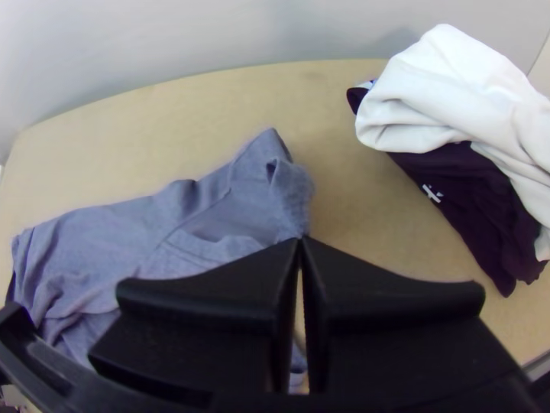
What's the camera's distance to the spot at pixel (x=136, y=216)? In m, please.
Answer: Maybe 0.285 m.
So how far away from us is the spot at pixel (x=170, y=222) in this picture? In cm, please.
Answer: It's about 27.0 cm away.
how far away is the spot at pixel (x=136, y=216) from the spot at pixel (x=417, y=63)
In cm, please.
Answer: Straight line: 35.5 cm.
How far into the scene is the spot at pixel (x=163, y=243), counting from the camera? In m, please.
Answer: Depth: 0.264 m.
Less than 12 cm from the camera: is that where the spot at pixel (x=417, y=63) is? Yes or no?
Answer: No
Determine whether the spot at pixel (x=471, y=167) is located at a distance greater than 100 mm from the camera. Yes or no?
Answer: Yes
